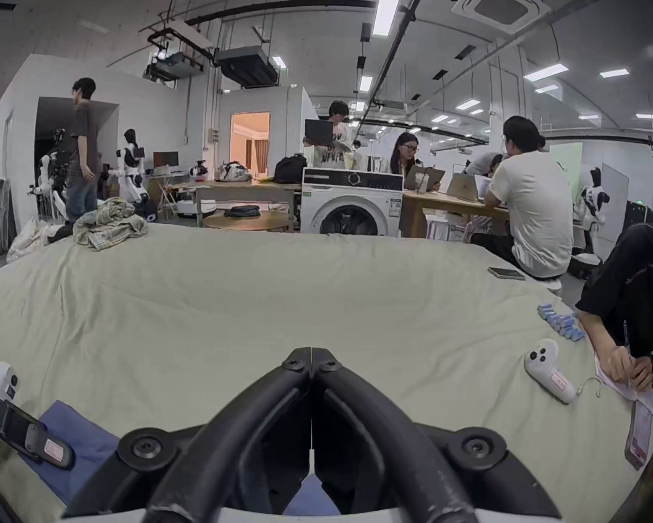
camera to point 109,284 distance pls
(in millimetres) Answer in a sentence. Looking through the camera, point 109,284 is about 422 mm away.
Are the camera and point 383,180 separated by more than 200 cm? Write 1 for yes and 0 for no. 0
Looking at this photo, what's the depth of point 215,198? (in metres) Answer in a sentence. The estimated depth of point 215,198 from the camera is 1.534 m.
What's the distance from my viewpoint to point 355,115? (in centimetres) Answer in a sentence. Seen from the camera, point 355,115 lies at a depth of 715.8 cm.
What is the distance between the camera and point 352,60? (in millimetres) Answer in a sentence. The distance between the lens and point 352,60 is 5773 mm.
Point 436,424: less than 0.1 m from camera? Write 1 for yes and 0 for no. 0
